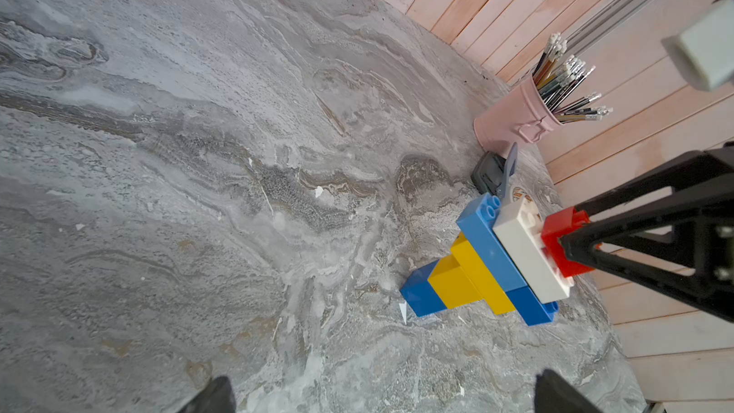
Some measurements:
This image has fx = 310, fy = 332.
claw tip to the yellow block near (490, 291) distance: 15.7 centimeters
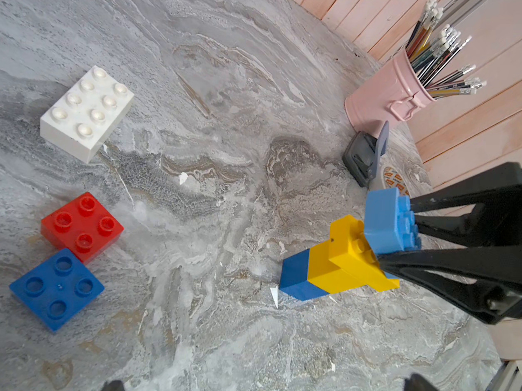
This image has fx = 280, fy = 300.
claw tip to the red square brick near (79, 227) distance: 14.6 centimeters
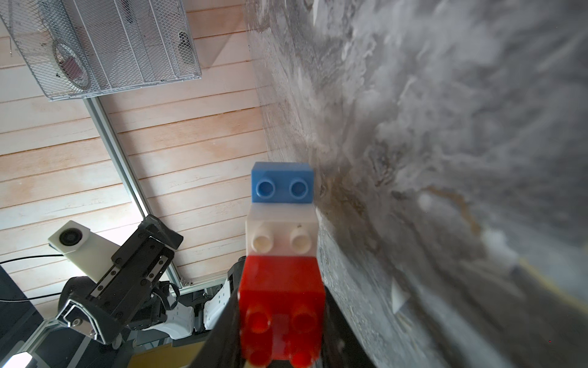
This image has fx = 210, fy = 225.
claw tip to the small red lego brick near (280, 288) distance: 2.7 centimeters
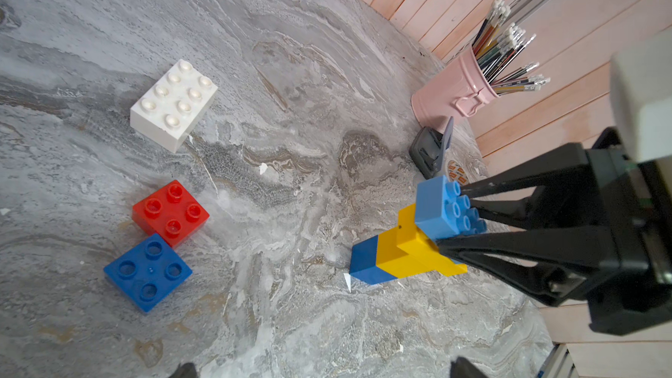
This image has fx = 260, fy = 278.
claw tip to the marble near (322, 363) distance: 13.1 centimeters
